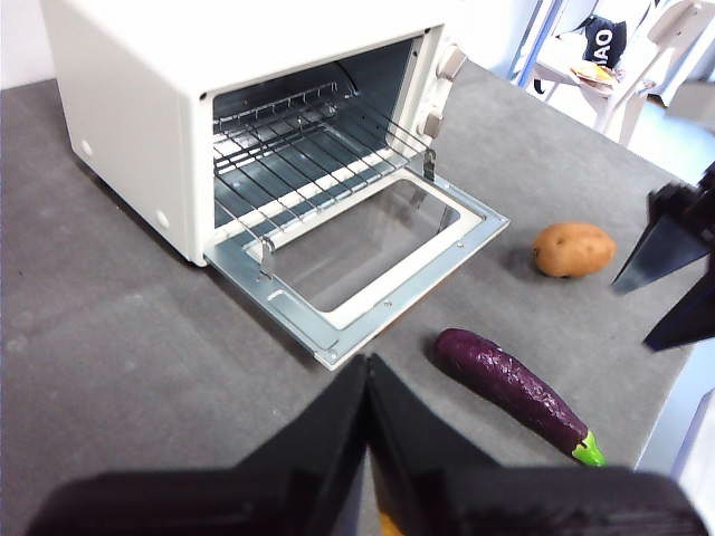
distance between the eggplant at pixel (465, 356) and the potato at pixel (570, 248):
0.201 meters
width (the potato at pixel (570, 248)):
0.060 meters
the potato at pixel (570, 248) longest visible dimension:
0.089 meters
the eggplant at pixel (465, 356) width estimate:
0.040 meters
camera-to-potato at pixel (570, 248) distance:
0.553 meters
sensor-to-eggplant at pixel (465, 356) distance:
0.442 meters
